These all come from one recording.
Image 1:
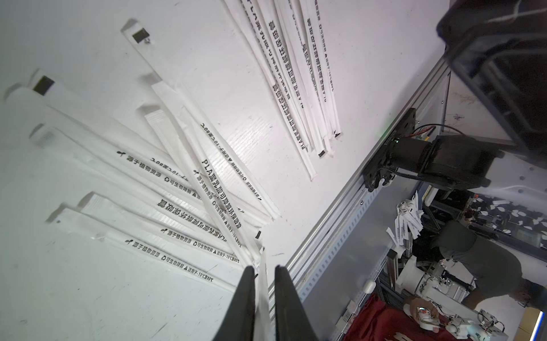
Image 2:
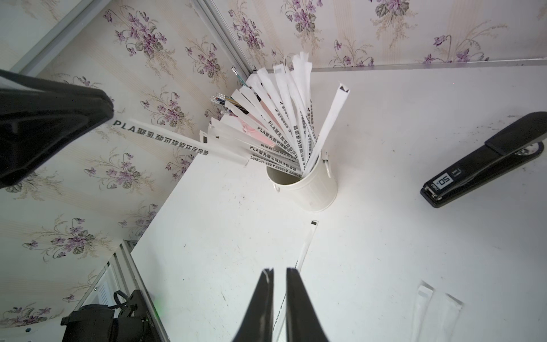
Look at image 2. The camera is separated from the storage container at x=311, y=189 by 297 mm.
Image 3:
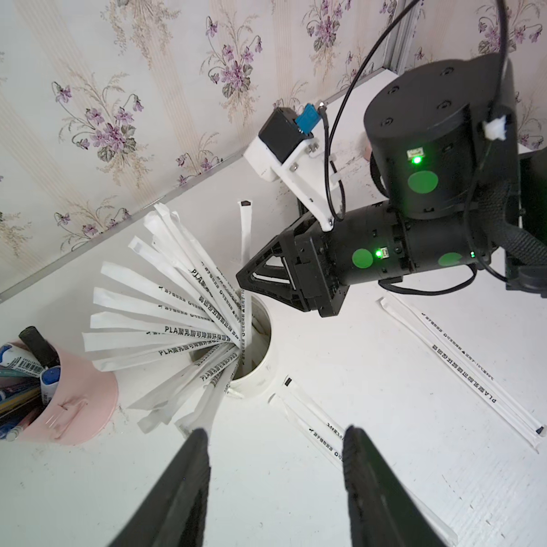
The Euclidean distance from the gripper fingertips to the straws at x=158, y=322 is 237 mm.
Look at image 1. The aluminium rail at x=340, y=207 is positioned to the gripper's right.
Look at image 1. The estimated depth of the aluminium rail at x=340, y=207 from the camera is 381 mm.
